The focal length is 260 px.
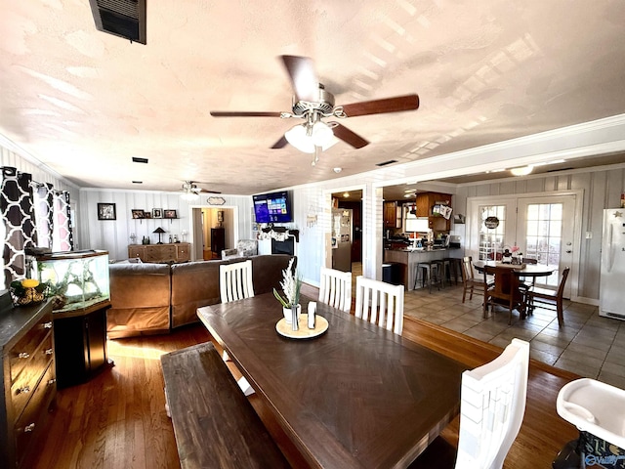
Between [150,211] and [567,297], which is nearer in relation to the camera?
[567,297]

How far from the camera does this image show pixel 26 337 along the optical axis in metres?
1.62

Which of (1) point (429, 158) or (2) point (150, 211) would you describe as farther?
(2) point (150, 211)

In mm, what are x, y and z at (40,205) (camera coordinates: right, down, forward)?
(-3780, -400, 3590)

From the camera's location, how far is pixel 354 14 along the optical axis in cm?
108

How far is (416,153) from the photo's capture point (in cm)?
331

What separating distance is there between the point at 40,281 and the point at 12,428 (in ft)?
3.80

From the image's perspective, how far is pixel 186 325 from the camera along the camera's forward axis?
360cm

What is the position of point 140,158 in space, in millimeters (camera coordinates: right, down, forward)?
(-2336, -1026, 3500)

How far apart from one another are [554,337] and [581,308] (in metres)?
1.84

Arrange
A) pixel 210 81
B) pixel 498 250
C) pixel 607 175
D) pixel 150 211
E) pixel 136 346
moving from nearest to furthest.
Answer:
pixel 210 81, pixel 136 346, pixel 607 175, pixel 498 250, pixel 150 211

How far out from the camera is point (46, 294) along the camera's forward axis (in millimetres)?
2131

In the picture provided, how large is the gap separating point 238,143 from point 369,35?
1927 mm

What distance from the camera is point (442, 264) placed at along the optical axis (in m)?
5.87

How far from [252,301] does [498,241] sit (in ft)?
19.3

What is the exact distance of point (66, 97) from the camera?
1.77m

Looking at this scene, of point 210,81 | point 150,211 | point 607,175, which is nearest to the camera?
point 210,81

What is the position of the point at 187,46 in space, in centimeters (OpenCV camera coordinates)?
(-61, -93, 127)

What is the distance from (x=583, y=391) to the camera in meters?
1.11

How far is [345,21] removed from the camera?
1.11 meters

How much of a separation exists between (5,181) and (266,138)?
241 centimetres

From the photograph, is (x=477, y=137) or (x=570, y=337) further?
(x=570, y=337)

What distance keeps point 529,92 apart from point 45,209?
5.62 metres
